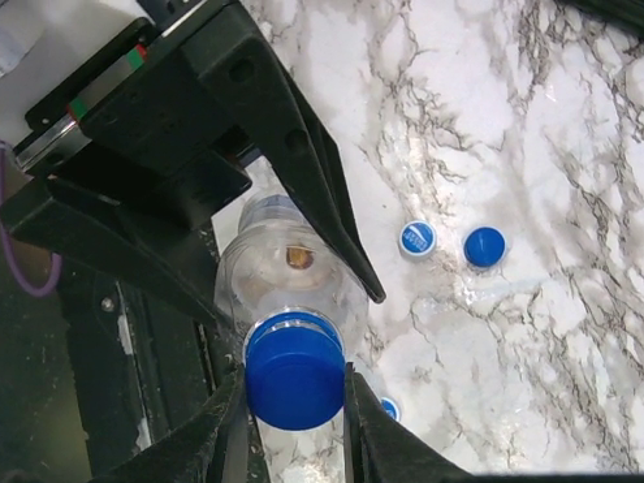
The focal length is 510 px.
Question: Camera distance of the blue-labelled bottle, in centimeters? Leave out the unit.
Answer: 17.4

Question: Work out how far the blue-labelled bottle at (294,305) is from the blue cap at (294,358). (Unit: centimeters) Leave out the unit.
Answer: 3.7

Question: Looking at the picture, what's the actual width of the blue cap at (294,358), in centimeters? Leave out the unit.
Answer: 2.7

